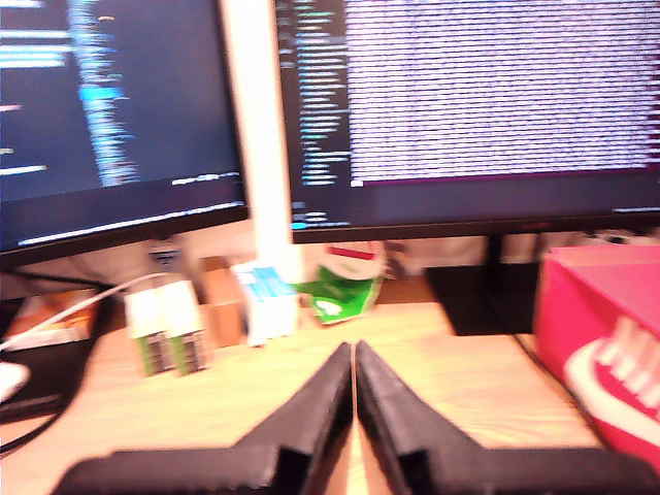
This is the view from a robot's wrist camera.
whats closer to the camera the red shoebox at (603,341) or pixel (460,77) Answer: the red shoebox at (603,341)
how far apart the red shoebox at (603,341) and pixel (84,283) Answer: 0.561 m
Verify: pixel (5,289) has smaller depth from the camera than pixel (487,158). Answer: no
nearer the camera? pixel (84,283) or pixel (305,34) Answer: pixel (305,34)
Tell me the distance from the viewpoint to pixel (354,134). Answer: 0.491 m
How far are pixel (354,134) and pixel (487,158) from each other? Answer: 0.146 m
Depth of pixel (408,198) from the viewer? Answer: 0.518 m
